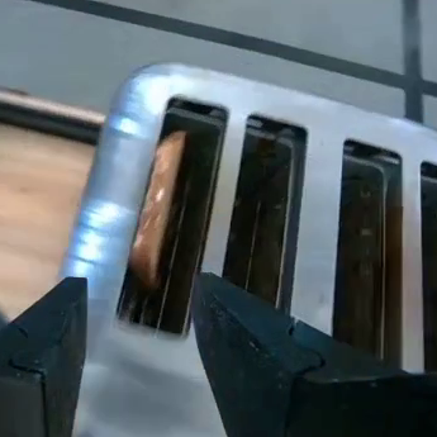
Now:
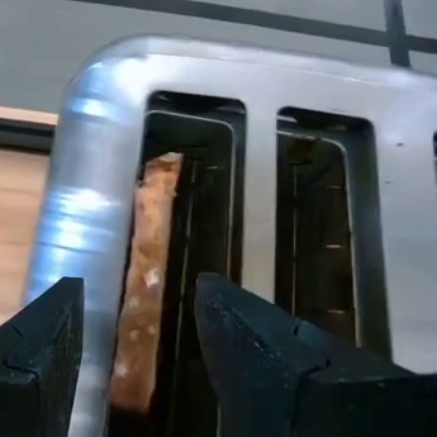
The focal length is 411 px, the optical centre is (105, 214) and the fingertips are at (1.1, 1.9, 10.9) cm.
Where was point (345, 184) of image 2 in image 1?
[289, 172]
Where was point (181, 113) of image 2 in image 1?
[188, 115]
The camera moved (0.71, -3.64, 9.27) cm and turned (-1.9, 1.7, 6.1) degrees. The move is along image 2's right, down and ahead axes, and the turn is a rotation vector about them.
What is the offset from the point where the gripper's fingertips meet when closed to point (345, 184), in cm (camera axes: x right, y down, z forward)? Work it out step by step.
In image 1: (289, 172)
Lens distortion: small
With the camera's turn undone = (289, 172) rotated by (1.9, -1.7, -6.1) degrees = (269, 140)
Shift in x = 269 - 345 = -76 px
Pixels from centre = 269 - 105 = 164 px
Depth = (focal length × move right - pixels from centre × move ahead) / shift = (411 × 0.71 - 164 × 9.27) / (-76) = (291.81 - 1520.28) / (-76) = -1228.47 / (-76) = 16.2 cm
Right of the camera = (x - centre x) × depth / focal length = (345 - 105) × 16.2 / 411 = 9.5 cm
Down from the camera = (y - centre y) × depth / focal length = (184 - 214) × 16.2 / 411 = -1.2 cm
Offset = (right, down, depth) - fingertips = (9.5, -1.2, 16.2) - (1.1, 1.9, 10.9) = (8.4, -3.1, 5.3) cm
Between the fingers? no
